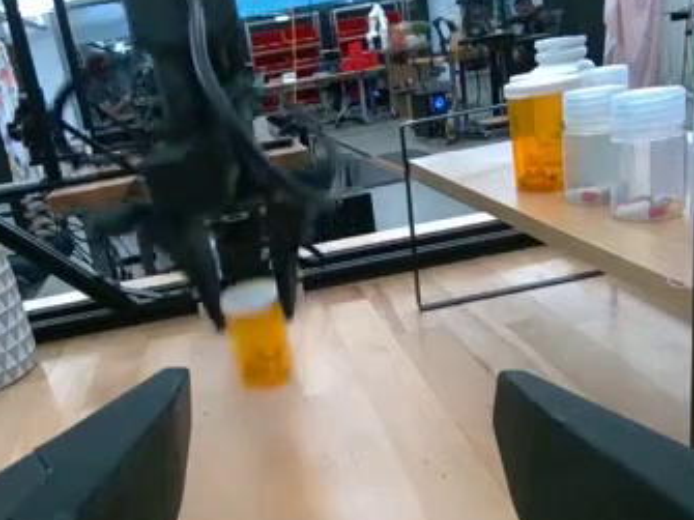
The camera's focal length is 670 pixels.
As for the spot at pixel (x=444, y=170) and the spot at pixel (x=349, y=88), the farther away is the spot at pixel (x=349, y=88).
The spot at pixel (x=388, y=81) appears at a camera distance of 426.6 centimetres.
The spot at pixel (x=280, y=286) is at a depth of 47.0 centimetres.
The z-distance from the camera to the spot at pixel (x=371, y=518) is 38.1 centimetres.
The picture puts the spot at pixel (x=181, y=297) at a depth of 75.2 centimetres.
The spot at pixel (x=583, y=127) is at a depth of 39.2 centimetres.
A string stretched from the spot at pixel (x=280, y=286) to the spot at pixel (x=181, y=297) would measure 31.7 centimetres.
